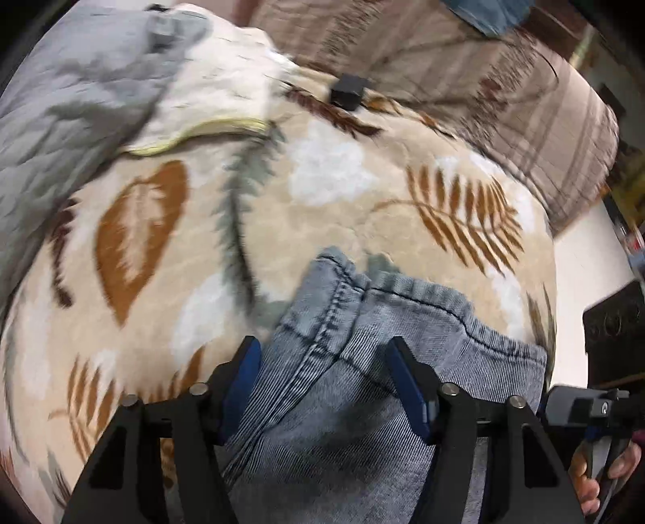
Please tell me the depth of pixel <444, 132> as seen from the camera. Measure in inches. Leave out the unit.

10.1

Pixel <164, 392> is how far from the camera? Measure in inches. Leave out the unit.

4.8

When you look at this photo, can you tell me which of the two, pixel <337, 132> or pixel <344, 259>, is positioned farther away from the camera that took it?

pixel <337, 132>

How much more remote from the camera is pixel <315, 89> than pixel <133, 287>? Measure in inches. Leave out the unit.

5.1

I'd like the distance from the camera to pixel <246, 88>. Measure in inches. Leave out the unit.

8.2

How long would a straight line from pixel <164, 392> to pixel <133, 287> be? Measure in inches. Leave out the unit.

3.5

